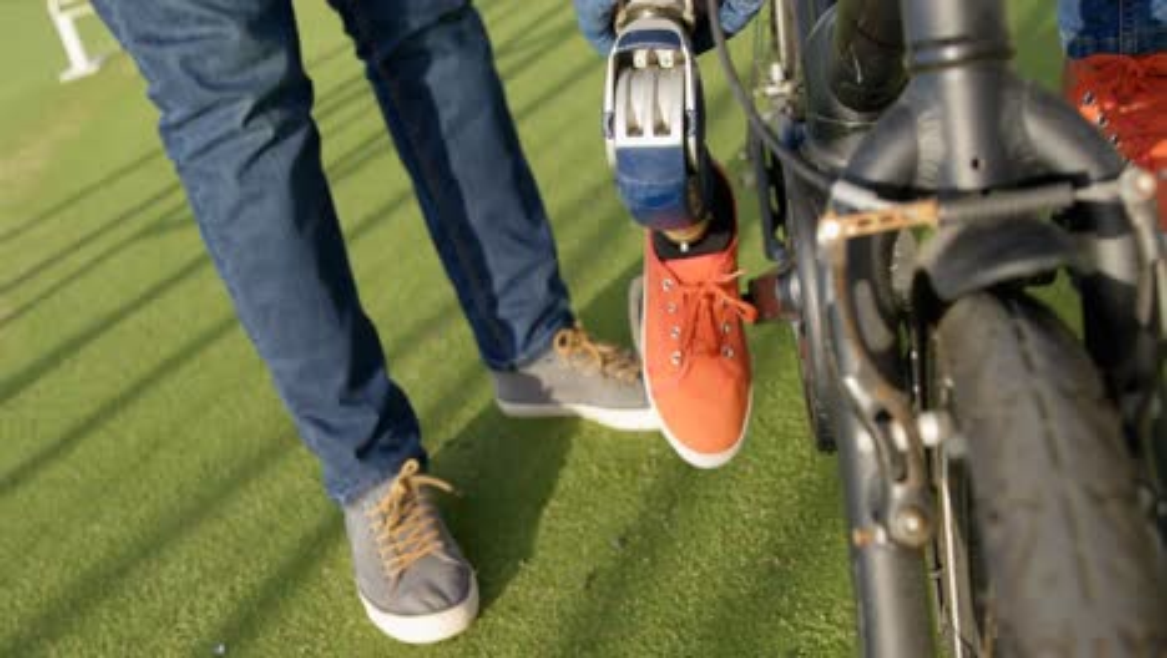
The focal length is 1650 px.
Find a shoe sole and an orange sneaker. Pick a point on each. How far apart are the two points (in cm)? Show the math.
Shoe sole: pixel (672, 437), depth ~ 172.2 cm
Orange sneaker: pixel (696, 352), depth ~ 170.6 cm
Offset in the image plane ~ 9.2 cm
Depth offset = 172.2 - 170.6 = 1.6 cm
Straight-line distance = sqrt(offset in the image plane**2 + depth offset**2) = sqrt(9.2**2 + 1.6**2) = 9.3 cm
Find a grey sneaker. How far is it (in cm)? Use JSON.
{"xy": [410, 562], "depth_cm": 175.3}
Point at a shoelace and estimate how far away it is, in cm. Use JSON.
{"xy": [407, 519], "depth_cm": 179.2}
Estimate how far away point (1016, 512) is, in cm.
106.2
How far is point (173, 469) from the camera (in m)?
2.074
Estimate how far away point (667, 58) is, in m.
1.474
